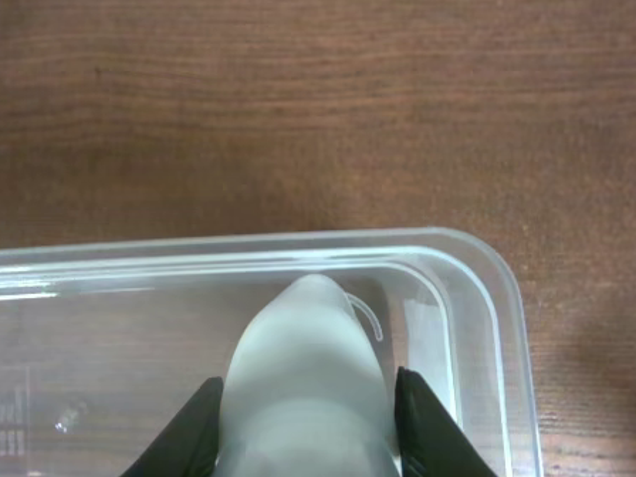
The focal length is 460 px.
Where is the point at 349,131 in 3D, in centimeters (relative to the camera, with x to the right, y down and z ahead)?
(1.4, -4.9, 21.3)

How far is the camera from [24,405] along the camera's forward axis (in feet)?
0.658

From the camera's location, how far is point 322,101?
0.214 metres

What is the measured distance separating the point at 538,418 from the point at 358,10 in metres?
0.200

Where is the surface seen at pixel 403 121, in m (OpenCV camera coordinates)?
(0.039, -0.054, 0.214)

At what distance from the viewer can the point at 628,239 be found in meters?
0.211

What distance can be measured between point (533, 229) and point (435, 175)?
4.9 cm

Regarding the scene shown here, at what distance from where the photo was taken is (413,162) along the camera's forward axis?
0.213 metres

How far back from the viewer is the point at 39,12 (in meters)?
0.216

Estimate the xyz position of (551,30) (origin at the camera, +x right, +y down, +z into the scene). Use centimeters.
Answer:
(10.8, -9.7, 21.9)

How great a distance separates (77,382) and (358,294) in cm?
13.3

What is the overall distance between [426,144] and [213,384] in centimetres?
16.0

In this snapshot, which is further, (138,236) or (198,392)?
(138,236)

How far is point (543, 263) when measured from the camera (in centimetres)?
21.0

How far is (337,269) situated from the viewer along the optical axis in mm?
203

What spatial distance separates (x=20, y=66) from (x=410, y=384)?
23.5cm

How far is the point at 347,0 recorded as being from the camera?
0.219 metres

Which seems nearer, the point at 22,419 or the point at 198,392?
the point at 198,392

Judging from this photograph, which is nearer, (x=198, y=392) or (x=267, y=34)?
(x=198, y=392)

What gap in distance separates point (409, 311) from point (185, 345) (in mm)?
100

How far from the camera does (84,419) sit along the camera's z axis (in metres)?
0.201
